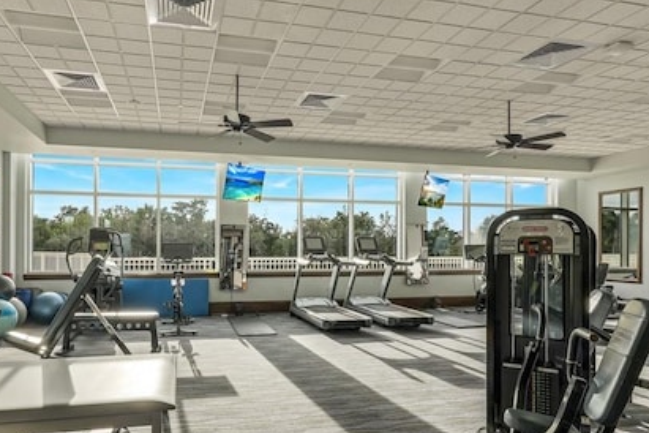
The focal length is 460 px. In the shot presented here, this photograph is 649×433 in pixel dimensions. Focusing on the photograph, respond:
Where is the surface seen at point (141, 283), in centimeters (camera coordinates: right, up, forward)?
(-359, -132, 864)

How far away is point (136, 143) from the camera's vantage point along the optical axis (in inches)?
333

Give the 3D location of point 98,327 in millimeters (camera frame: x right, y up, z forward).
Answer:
(-3229, -1590, 6198)

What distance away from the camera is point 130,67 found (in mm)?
5421

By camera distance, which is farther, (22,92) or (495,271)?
(22,92)

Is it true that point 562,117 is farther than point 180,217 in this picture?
No

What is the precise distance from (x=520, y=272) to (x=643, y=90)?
469 cm

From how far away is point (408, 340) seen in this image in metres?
6.96

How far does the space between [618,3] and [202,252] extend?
7988 millimetres

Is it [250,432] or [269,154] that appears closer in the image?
[250,432]

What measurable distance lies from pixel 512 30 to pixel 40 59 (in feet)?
16.6

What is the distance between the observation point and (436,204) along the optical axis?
11.4 meters

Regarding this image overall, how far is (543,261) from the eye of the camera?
3574 millimetres

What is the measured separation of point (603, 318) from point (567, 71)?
354 centimetres

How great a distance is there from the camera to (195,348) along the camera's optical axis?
603 centimetres

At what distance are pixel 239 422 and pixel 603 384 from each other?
2392 mm

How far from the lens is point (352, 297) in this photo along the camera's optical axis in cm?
1010

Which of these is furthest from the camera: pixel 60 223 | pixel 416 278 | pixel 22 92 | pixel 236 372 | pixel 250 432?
pixel 416 278

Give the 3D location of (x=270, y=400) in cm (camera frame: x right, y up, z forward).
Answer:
(-49, -164, 399)

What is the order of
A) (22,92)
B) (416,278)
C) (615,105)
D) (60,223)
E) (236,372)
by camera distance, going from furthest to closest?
(416,278) > (60,223) > (615,105) > (22,92) > (236,372)

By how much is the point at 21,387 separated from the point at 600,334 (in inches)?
142

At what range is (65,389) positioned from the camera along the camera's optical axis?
2.59 m

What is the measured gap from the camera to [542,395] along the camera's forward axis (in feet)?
10.7
